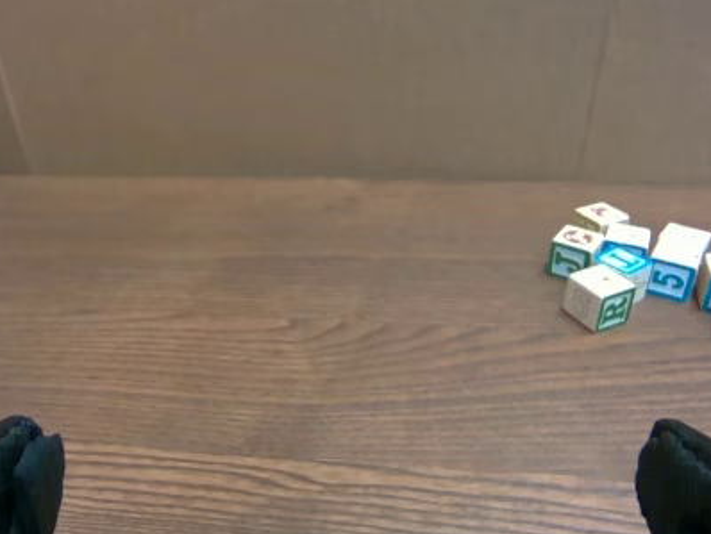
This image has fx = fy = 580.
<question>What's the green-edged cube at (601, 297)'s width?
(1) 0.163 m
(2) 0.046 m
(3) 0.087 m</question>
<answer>2</answer>
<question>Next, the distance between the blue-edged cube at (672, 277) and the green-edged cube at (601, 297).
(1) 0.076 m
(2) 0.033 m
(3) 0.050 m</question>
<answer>1</answer>
